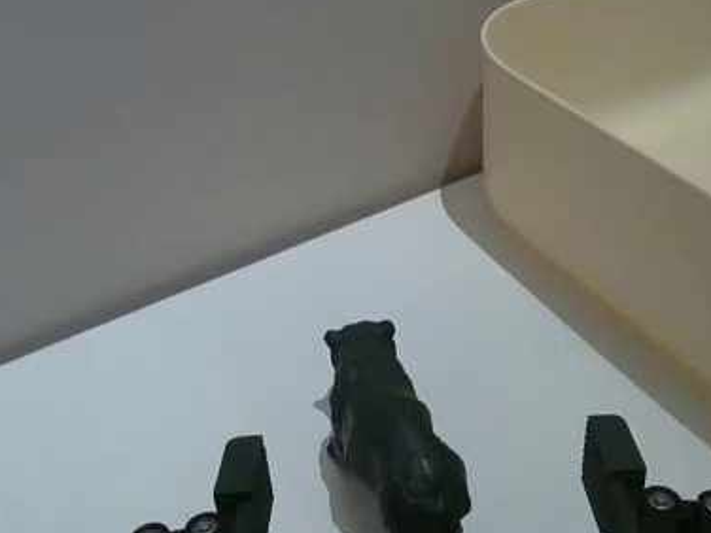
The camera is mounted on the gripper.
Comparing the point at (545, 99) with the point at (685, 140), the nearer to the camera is the point at (545, 99).
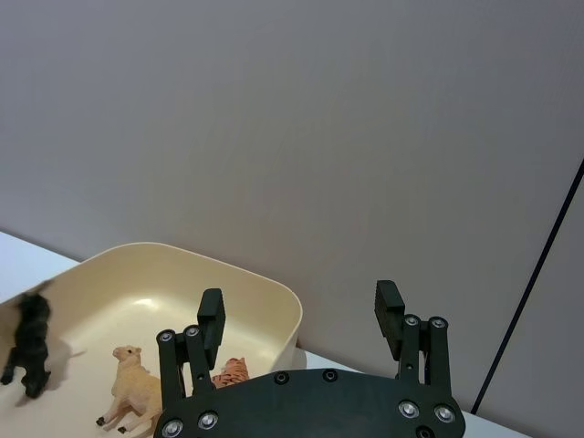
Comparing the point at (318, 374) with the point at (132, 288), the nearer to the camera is the point at (318, 374).
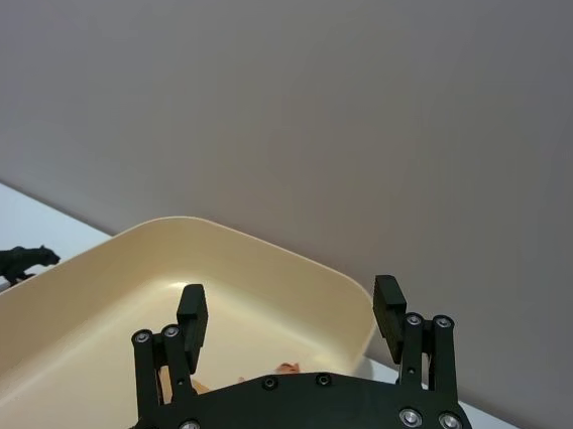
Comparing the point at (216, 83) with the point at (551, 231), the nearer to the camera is the point at (551, 231).
